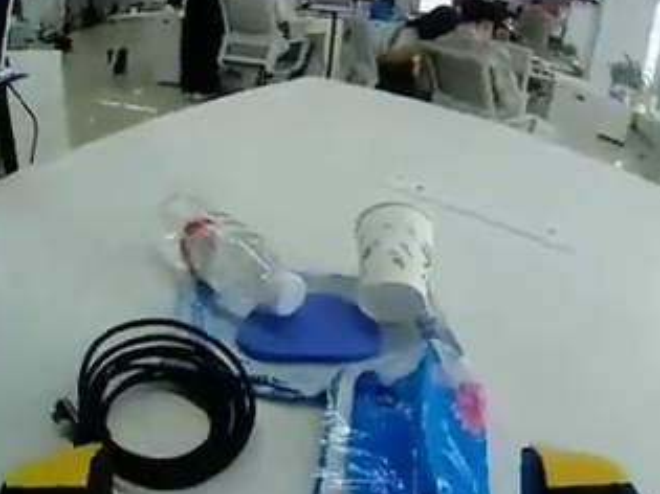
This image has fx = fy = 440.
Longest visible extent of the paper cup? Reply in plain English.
Estimated 9.8 centimeters.
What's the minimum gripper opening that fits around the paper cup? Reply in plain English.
My estimate is 5.7 centimeters.
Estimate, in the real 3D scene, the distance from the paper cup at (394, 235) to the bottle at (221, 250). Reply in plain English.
That's roughly 13.8 centimeters.
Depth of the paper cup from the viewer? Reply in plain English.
Roughly 34.7 centimeters from the viewpoint.
